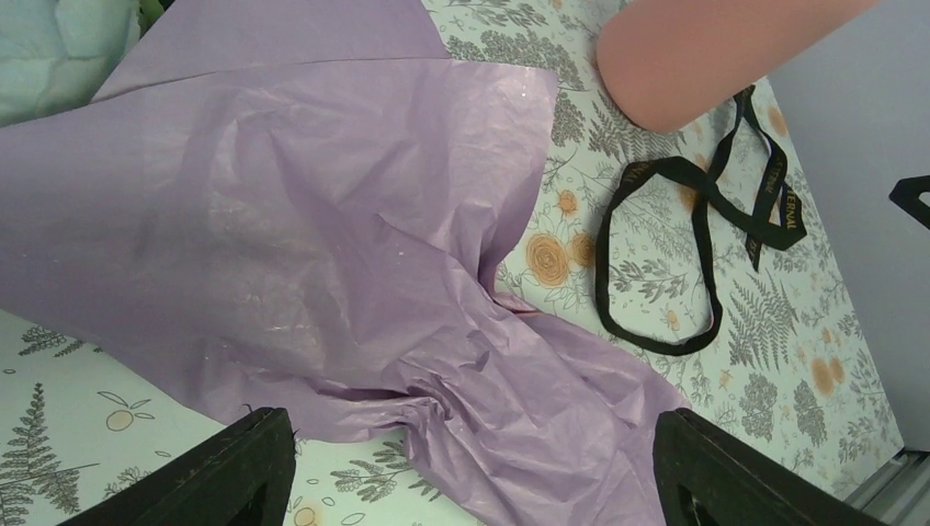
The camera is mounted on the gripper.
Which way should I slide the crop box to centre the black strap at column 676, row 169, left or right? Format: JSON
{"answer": "right"}
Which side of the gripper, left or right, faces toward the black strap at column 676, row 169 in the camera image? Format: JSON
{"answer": "right"}
